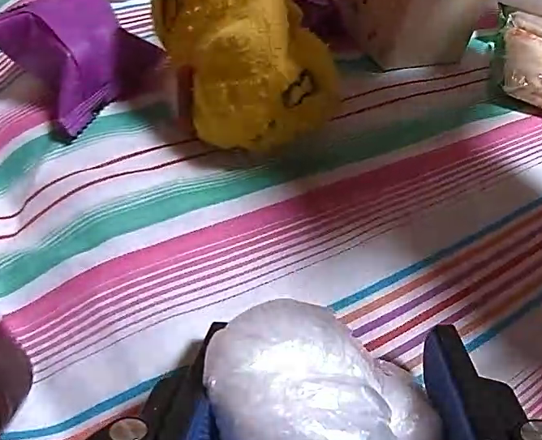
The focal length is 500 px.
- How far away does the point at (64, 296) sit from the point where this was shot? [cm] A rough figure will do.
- about 13 cm
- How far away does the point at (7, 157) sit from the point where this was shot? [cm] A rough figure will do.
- about 16 cm
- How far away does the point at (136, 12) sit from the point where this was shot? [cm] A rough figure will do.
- about 21 cm
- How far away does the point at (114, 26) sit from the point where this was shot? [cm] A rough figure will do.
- about 17 cm
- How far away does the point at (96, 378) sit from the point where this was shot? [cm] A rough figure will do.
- about 12 cm
